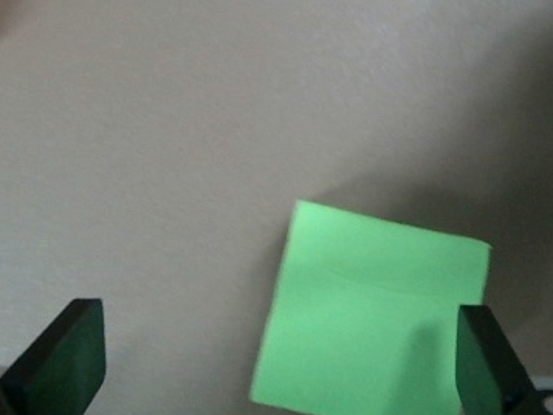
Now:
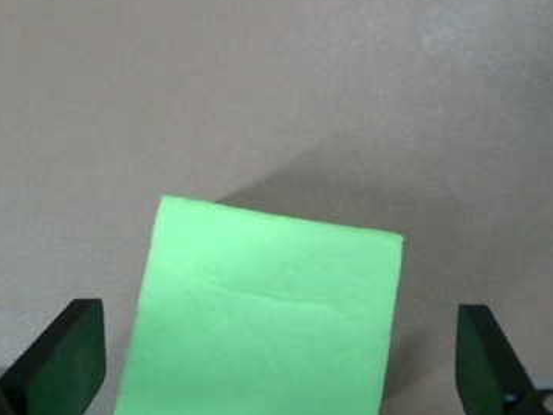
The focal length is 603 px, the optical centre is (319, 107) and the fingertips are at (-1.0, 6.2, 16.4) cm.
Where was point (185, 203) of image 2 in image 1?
[317, 208]
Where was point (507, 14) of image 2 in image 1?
[535, 31]
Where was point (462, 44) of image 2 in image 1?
[499, 57]
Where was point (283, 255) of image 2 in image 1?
[394, 253]
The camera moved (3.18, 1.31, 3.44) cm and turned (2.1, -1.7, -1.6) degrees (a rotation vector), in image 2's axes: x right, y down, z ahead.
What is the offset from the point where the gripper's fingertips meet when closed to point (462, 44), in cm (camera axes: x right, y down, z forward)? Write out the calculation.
In image 1: (499, 57)
Lens distortion: small
With the camera's turn undone = (499, 57) rotated by (-2.1, 1.7, 1.6) degrees = (519, 84)
Shift in x = 519 - 462 = 57 px
Pixels from centre = 519 - 319 = 200 px
Depth = (focal length * move right - pixels from centre * move ahead) / shift = (603 * 3.18 - 200 * 3.44) / 57 = (1917.54 - 688) / 57 = 1229.54 / 57 = 21.6 cm
Right of the camera = (x - centre x) * depth / focal length = (462 - 319) * 21.6 / 603 = 5.1 cm
Down from the camera = (y - centre y) * depth / focal length = (44 - 107) * 21.6 / 603 = -2.3 cm
Offset = (right, down, depth) - fingertips = (5.1, -2.3, 21.6) - (-1.0, 6.2, 16.4) = (6.1, -8.5, 5.2) cm
Between the fingers? no
